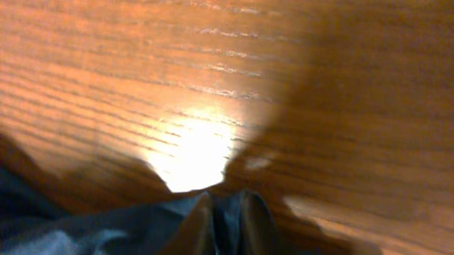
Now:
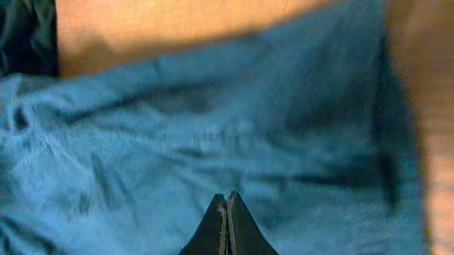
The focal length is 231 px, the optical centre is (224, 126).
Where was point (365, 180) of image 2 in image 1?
out of view
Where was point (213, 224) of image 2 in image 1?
on the gripper
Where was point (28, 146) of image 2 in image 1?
out of view
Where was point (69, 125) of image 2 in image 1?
out of view
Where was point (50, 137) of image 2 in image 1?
out of view
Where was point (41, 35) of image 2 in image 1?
out of view
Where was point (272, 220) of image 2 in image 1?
out of view
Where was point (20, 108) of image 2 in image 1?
out of view
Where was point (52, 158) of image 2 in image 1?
out of view
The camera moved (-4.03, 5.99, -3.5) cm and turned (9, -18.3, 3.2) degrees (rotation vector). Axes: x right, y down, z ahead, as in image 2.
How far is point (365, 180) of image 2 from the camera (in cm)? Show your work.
In image 1: out of view, so can't triangulate
Depth ≈ 13.6 cm
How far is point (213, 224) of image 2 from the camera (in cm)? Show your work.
In image 1: it moves with the camera, so can't triangulate
Depth ≈ 6.6 cm
